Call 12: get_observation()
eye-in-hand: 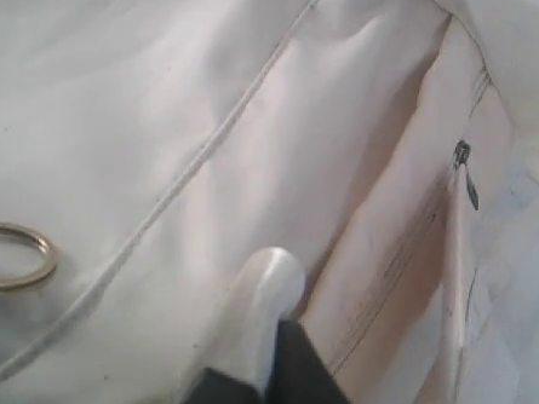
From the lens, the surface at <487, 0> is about 28.6 centimeters away.
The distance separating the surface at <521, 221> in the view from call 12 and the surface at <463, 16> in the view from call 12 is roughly 12.5 centimeters.
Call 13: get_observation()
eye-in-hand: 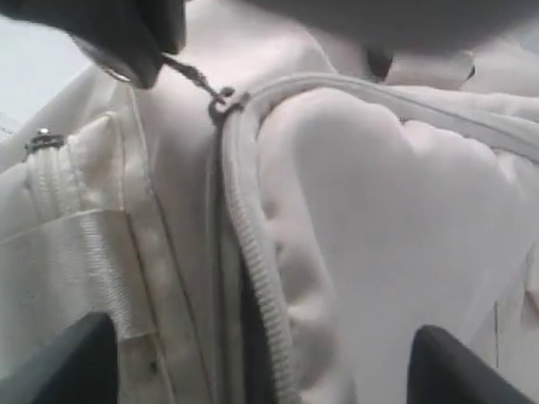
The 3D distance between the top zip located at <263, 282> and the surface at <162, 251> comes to 4.8 centimeters.
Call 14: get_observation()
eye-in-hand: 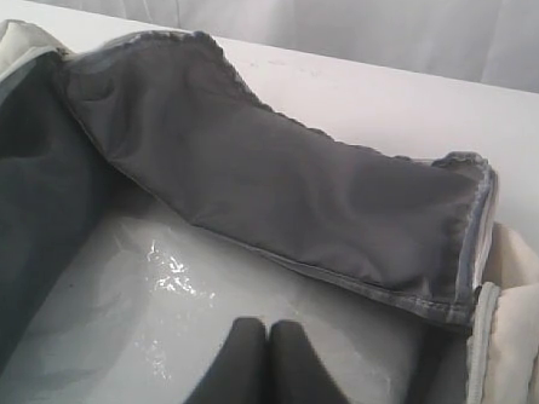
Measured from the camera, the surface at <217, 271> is 40.9 centimeters away.
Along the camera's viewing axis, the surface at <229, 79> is 57.6 centimeters out.
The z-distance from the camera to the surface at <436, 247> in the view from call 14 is 37.4 centimeters.
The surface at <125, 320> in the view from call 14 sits 38.6 centimeters from the camera.
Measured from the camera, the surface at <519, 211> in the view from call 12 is 34.3 centimeters away.
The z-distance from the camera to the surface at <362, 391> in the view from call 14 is 36.0 centimeters.
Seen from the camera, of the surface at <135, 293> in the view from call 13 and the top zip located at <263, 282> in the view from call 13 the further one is the surface at <135, 293> in the view from call 13.
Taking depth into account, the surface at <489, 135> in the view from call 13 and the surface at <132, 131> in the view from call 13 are 12.6 centimeters apart.
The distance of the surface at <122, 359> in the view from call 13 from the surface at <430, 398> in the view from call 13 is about 8.7 centimeters.
